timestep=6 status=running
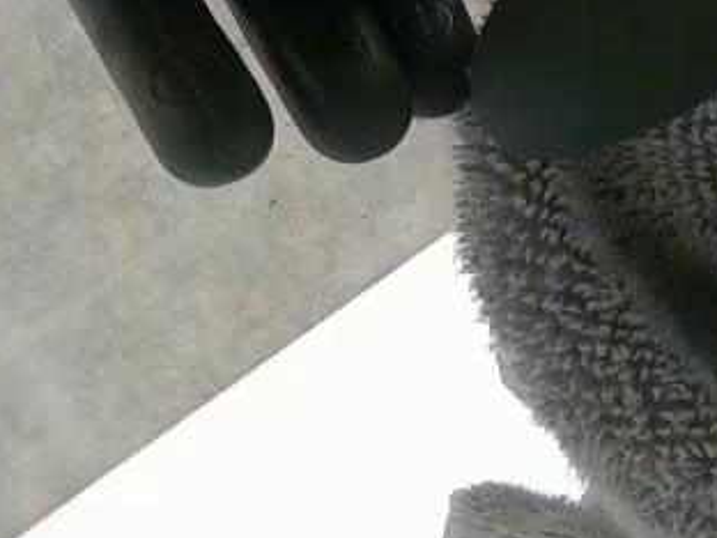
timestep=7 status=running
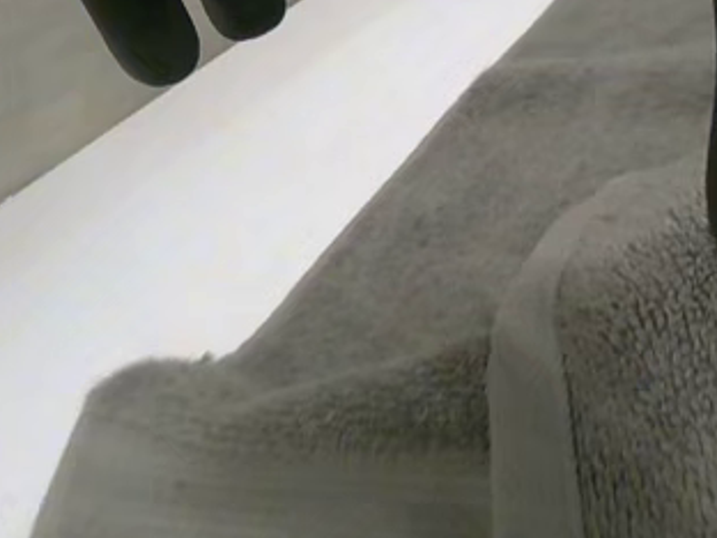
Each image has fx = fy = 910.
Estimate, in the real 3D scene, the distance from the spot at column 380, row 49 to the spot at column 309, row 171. approximately 12.3 centimeters
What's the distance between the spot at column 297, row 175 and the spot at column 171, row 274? approximately 8.3 centimeters
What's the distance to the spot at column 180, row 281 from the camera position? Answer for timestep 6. approximately 71.0 centimeters
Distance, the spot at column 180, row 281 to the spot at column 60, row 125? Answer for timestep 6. approximately 14.4 centimeters
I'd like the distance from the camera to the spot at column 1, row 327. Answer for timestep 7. approximately 52.0 centimeters
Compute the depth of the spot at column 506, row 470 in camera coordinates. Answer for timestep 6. approximately 43.1 centimeters
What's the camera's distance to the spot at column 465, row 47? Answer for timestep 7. approximately 49.5 centimeters
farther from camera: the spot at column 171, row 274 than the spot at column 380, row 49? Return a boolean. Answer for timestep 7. false
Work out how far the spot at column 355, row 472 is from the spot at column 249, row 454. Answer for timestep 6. approximately 12.1 centimeters
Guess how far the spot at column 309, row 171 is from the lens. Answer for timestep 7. approximately 48.6 centimeters
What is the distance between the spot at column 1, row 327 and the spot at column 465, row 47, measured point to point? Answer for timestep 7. approximately 29.8 centimeters
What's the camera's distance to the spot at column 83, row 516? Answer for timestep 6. approximately 68.4 centimeters
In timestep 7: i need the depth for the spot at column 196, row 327 approximately 42.7 centimeters
